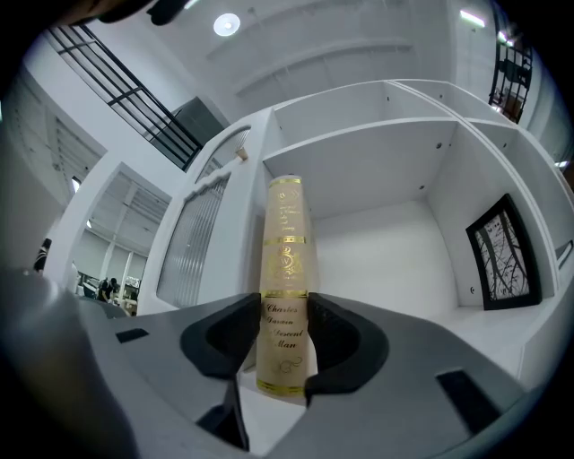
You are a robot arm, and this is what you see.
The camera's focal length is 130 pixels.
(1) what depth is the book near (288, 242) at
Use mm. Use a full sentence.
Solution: The distance between the lens and the book near (288, 242) is 115 mm.
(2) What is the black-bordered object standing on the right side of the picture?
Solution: A framed picture of branches
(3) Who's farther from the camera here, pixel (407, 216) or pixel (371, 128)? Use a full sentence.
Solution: Of the two, pixel (407, 216) and pixel (371, 128), the farther is pixel (407, 216).
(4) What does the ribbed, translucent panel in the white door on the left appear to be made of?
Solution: It appears to be made of ribbed glass or clear plastic.
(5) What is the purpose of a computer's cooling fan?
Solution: It moves air through the computer to carry heat away from its components.
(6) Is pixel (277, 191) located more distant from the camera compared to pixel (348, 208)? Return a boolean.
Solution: false
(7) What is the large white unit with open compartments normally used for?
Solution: It is normally used for storing and displaying items.
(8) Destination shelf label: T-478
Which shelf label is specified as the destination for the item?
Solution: T-478
